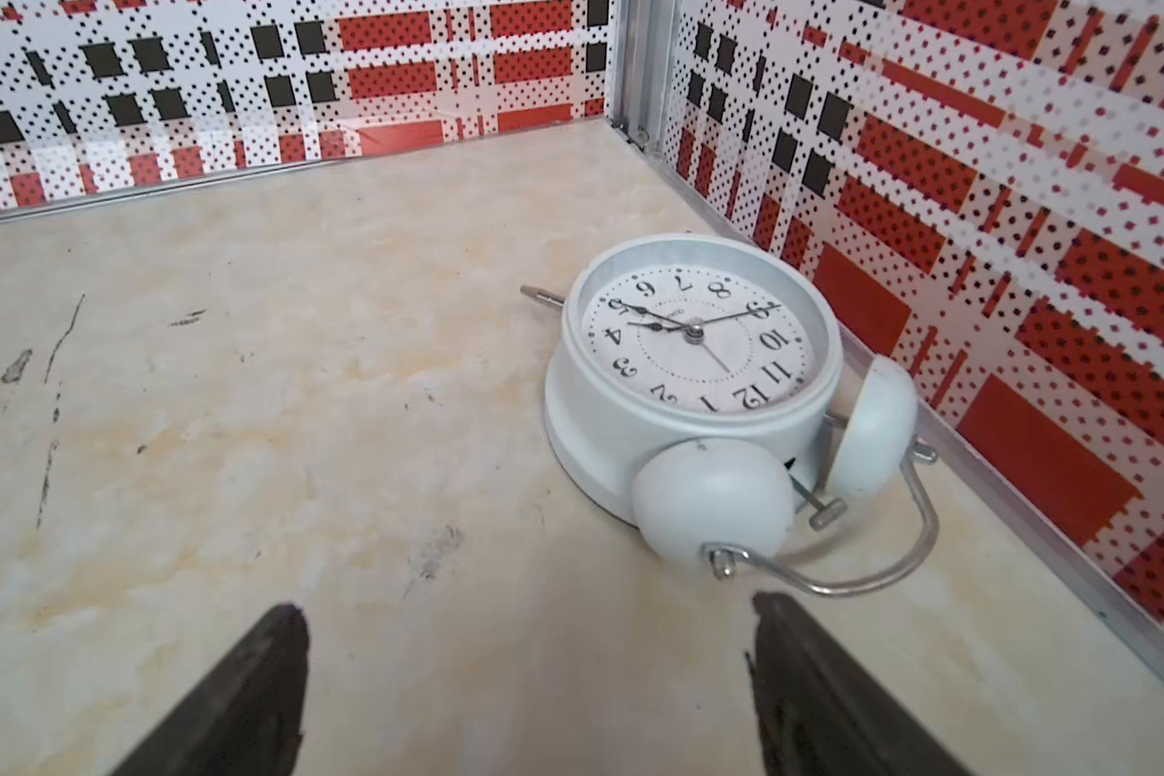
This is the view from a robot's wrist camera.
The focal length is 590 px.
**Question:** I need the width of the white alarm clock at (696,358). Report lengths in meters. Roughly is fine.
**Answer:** 0.13 metres

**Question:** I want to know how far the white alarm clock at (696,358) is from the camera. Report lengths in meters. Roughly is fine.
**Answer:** 0.23 metres

